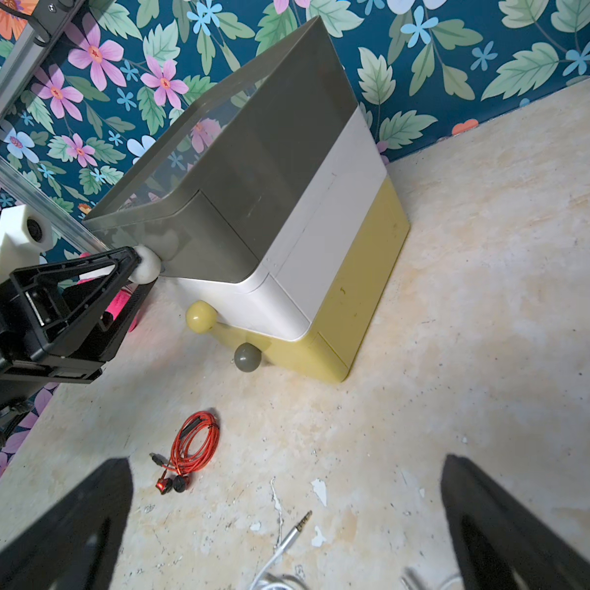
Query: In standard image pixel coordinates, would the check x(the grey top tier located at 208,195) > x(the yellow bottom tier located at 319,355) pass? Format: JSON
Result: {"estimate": "no"}
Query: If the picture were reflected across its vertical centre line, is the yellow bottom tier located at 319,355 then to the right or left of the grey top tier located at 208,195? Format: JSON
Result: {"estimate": "left"}
